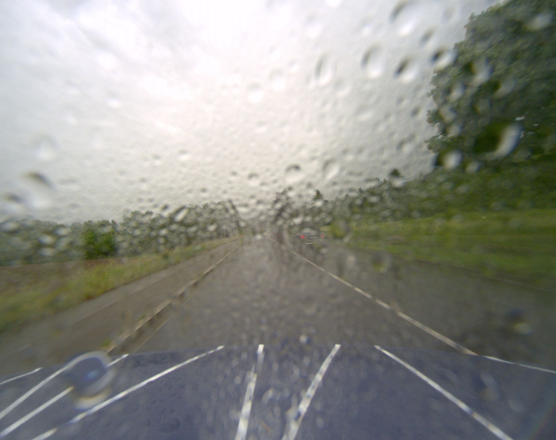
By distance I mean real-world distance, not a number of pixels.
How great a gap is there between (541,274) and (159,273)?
36.4ft

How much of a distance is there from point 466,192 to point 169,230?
75.5 m

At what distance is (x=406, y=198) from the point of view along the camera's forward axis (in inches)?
2910

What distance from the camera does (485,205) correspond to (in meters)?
60.1

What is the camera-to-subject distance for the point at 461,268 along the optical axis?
7684 mm

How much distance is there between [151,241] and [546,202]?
81561 mm

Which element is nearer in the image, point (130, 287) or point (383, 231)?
point (130, 287)

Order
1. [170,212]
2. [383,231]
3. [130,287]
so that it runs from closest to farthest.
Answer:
[130,287], [383,231], [170,212]

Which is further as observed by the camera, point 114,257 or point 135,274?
point 114,257

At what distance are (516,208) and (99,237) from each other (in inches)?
4380

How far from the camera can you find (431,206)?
65001mm

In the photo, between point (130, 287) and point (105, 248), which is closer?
point (130, 287)

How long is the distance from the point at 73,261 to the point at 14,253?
1939 centimetres

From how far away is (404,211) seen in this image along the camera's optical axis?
7441cm

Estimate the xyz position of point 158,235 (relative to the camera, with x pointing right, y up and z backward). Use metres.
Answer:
(-29.21, -3.78, -52.27)

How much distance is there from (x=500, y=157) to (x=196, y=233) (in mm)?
53134

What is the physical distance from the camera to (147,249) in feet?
202

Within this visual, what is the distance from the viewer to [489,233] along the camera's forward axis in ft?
59.9

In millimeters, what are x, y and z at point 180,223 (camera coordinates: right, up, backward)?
(-25151, -1023, -55757)

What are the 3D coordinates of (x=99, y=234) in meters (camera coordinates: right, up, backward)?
(-61.52, -5.11, -72.58)

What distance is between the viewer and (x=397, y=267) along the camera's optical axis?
10.8 metres

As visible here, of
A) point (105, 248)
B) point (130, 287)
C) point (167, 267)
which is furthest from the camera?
point (105, 248)

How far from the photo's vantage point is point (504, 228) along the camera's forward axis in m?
17.8
